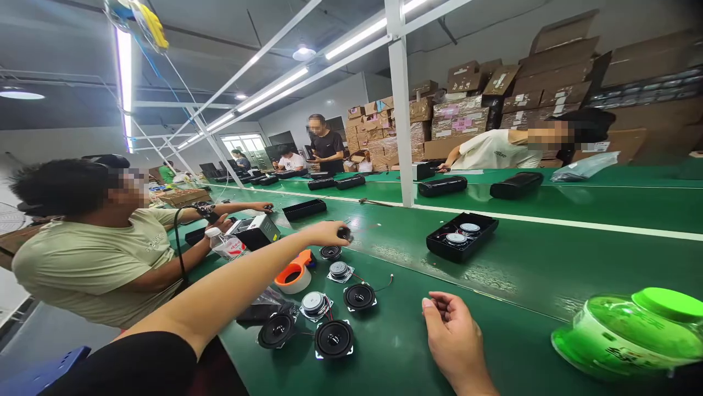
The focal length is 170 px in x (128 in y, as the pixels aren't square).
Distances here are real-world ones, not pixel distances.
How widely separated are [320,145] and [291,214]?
4.671 ft

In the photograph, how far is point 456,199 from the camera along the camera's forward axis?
98.6 cm

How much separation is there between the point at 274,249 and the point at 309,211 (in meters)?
0.58

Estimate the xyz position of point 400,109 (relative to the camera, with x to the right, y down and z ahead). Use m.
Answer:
(0.188, -0.409, 0.575)

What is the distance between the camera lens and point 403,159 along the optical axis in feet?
2.27

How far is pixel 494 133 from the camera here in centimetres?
109.8

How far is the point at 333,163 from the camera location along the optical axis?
198.3cm

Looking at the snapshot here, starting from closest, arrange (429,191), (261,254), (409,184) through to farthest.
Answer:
1. (261,254)
2. (409,184)
3. (429,191)

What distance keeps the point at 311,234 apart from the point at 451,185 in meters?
0.83

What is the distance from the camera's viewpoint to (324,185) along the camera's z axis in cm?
139.7

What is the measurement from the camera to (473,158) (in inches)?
50.61

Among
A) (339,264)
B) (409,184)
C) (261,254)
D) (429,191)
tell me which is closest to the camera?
(261,254)

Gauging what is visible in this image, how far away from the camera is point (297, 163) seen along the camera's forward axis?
2.93 metres

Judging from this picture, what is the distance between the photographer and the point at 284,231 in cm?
79.3

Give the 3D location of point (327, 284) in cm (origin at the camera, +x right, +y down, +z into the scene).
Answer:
(-5.0, 30.4, 46.7)

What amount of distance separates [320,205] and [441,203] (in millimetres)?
692

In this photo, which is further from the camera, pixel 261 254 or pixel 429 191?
pixel 429 191

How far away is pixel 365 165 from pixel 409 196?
3.80m

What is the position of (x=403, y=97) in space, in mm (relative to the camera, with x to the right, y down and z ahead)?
(192, -453, 561)

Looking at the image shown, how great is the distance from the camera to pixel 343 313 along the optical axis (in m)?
0.38

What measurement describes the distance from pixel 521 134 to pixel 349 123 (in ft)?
12.38
